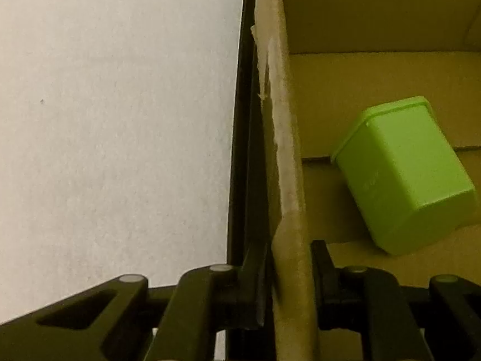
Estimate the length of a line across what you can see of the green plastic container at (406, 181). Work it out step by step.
Physical size ≈ 4.8 cm
Edge pixels: (354, 200), (452, 149)
Apparent size = √((452 − 354)² + (200 − 149)²) = 110 px
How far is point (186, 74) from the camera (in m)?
0.245
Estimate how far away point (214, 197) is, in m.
0.214
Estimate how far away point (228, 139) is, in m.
0.227
